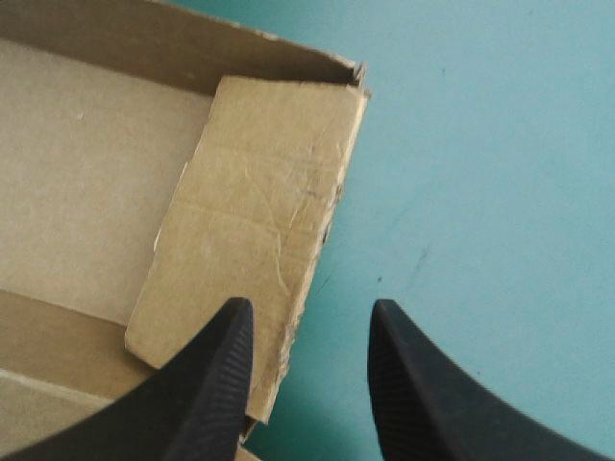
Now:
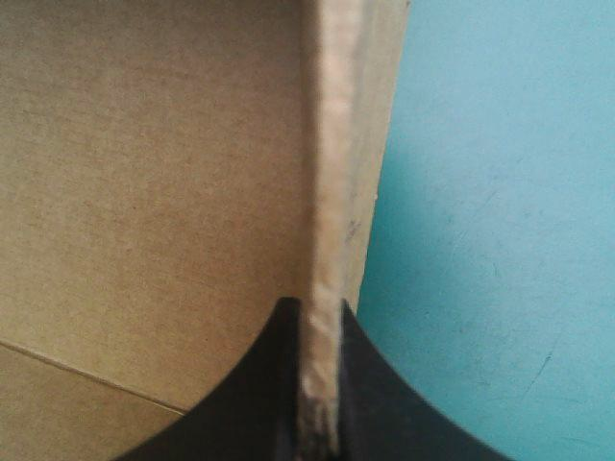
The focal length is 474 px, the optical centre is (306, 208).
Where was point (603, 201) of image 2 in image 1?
[381, 161]
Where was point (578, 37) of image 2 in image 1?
[380, 37]
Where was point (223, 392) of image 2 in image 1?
on the gripper
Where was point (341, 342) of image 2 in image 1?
on the gripper
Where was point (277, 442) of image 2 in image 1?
on the gripper
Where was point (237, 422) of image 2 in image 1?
on the gripper
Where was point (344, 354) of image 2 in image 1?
on the gripper
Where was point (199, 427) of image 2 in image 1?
on the gripper
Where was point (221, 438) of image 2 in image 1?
on the gripper
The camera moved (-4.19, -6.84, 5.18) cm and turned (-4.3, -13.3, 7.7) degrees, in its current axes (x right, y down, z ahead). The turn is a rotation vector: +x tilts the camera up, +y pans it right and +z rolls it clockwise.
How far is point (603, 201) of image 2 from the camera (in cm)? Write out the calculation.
In image 1: (381, 161)
Lens distortion: small
Corrected for the turn = (381, 161) rotated by (4.3, 13.3, -7.7) degrees = (491, 102)
Shift in x = 491 − 603 = -112 px
Pixels from centre = 491 − 306 = 185 px
Depth = (focal length × move right − pixels from centre × move ahead) ÷ shift = (474 × (-4.19) − 185 × 5.18) ÷ (-112) = (-1986.06 − 958.3) ÷ (-112) = -2944.36 ÷ (-112) = 26.3 cm
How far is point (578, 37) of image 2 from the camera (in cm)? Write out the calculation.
In image 1: (380, 37)
Lens distortion: small
Corrected for the turn = (380, 37) rotated by (4.3, 13.3, -7.7) degrees = (474, -34)
Shift in x = 474 − 578 = -104 px
Pixels from centre = 474 − 306 = 168 px
Depth = (focal length × move right − pixels from centre × move ahead) ÷ shift = (474 × (-4.19) − 168 × 5.18) ÷ (-104) = (-1986.06 − 870.24) ÷ (-104) = -2856.3 ÷ (-104) = 27.5 cm
